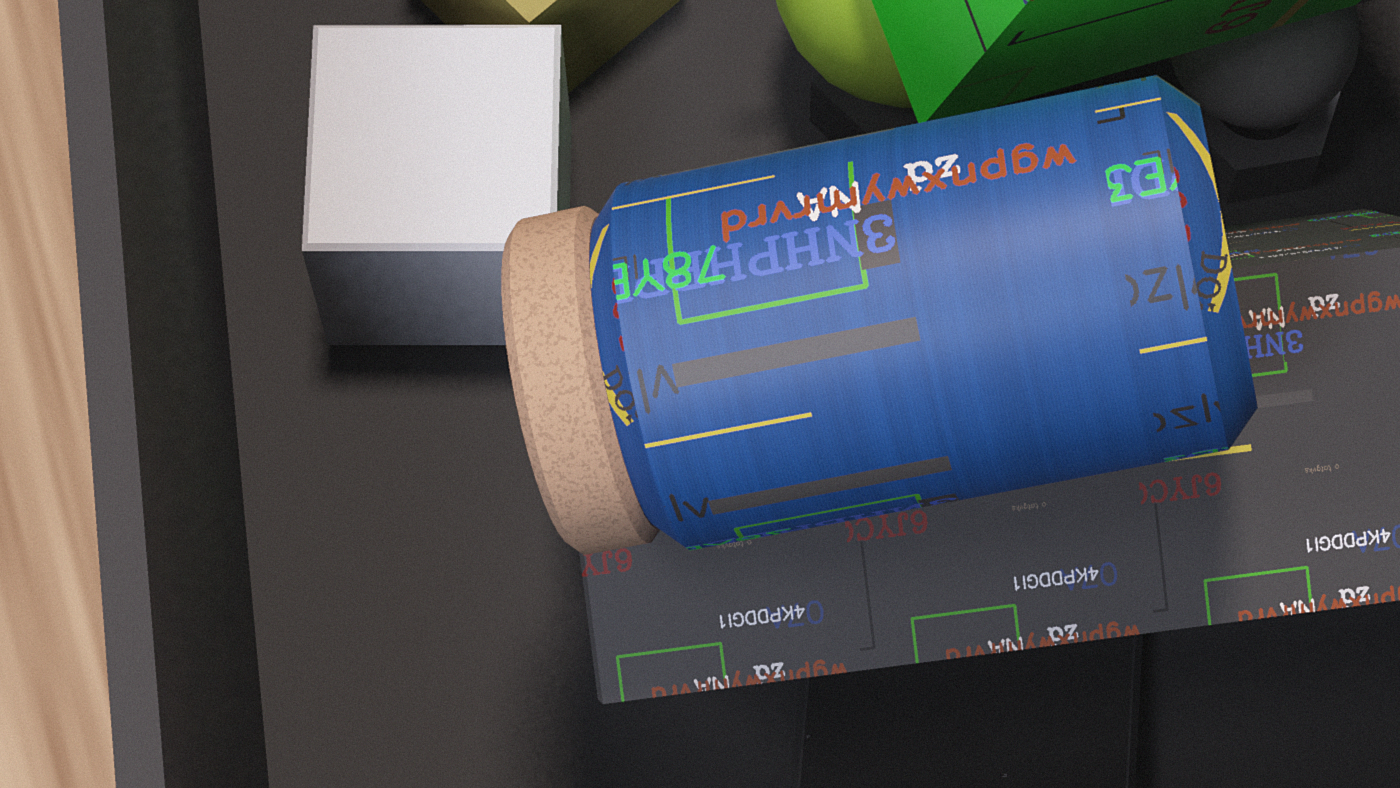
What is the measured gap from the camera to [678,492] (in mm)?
595

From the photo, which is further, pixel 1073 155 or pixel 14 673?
pixel 14 673

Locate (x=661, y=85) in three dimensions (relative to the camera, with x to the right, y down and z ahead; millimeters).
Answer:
(-8, -68, 799)

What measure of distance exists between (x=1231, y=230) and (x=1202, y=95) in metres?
0.033

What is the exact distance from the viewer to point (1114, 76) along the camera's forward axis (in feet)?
2.621

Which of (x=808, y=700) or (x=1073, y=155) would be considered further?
(x=808, y=700)

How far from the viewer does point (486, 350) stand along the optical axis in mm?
776

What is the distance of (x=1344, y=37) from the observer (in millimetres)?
749

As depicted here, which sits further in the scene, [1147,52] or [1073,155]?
[1147,52]

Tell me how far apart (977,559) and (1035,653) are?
0.085 m

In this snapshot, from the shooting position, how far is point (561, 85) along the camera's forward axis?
751 mm

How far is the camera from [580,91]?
31.46 inches

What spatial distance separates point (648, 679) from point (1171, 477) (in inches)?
3.99

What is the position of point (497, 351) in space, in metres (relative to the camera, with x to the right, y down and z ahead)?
(-0.043, -0.009, 0.776)

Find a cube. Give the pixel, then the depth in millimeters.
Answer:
[428, 174], 735 millimeters

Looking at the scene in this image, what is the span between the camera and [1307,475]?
2.161 feet

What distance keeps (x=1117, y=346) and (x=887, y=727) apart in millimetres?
173

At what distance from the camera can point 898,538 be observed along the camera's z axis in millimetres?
656
